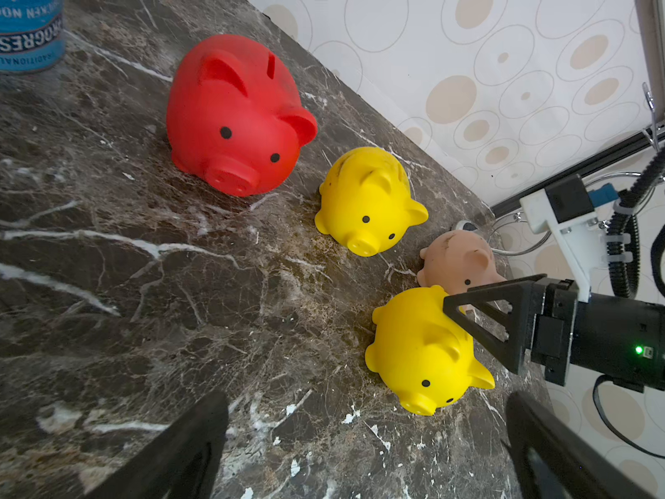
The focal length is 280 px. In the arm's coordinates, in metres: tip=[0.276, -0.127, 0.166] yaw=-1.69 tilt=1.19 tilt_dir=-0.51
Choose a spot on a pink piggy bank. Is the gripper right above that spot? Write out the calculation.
Pink piggy bank: at (454, 261)
Spot straight below the gripper: (208, 423)
Gap right in the image ≈ 0.246 m
Gap up in the image ≈ 0.185 m
Image right, in the arm's axes = (cos(yaw), sin(yaw)) = (cos(-1.69), sin(-1.69)) = (-0.119, -0.993)
Image up, in the arm's axes = (-sin(yaw), cos(yaw)) = (0.993, -0.119)
Move = gap right * image right + gap up * image up = 0.246 * (-0.119, -0.993) + 0.185 * (0.993, -0.119) = (0.154, -0.266) m
New position = tip + move = (0.276, -0.127) + (0.154, -0.266) = (0.430, -0.393) m
Distance to move = sqrt(0.154^2 + (-0.266)^2) = 0.307 m
Lined up (within 0.02 m)? 0.307 >= 0.02, so no
